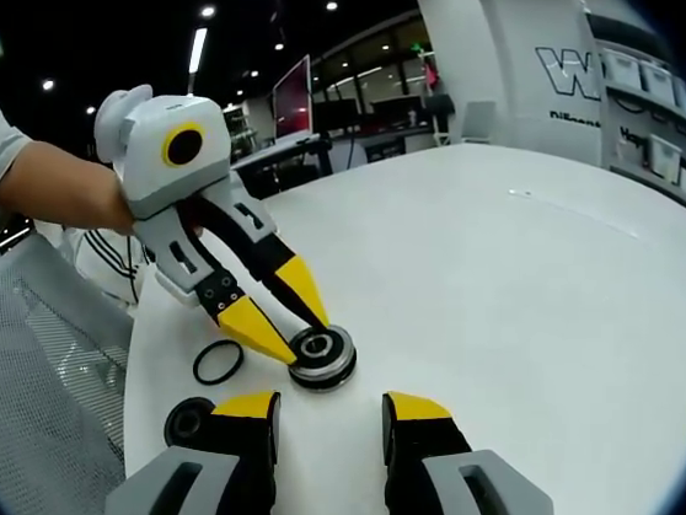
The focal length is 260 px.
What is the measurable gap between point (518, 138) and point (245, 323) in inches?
87.29

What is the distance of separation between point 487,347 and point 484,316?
2.9cm

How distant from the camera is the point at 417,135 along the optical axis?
207.1cm

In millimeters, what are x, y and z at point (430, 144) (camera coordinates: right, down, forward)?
(825, -1053, 2166)

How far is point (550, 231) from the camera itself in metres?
0.24

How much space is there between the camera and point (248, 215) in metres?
0.16

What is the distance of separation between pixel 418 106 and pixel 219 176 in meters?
2.71

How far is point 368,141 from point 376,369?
1986 mm

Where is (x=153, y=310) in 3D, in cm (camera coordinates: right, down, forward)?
(-22.8, 6.3, 24.8)

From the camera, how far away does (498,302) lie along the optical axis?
0.561 ft

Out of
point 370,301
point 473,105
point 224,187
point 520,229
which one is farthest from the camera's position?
point 473,105

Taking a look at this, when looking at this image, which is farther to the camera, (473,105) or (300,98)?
(473,105)

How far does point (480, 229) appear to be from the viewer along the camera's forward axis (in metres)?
0.27

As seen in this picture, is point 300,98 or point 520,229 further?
point 300,98

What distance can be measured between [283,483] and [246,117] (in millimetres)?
5140

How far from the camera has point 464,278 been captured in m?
0.20

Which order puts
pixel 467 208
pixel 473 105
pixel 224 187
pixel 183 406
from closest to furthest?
pixel 183 406 → pixel 224 187 → pixel 467 208 → pixel 473 105

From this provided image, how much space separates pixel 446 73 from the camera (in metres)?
1.82

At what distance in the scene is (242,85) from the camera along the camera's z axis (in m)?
3.56

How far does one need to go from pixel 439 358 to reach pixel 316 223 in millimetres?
277

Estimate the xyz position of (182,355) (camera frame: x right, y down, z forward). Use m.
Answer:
(-0.134, 0.082, 0.177)

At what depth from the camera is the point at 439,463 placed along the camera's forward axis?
0.05 metres
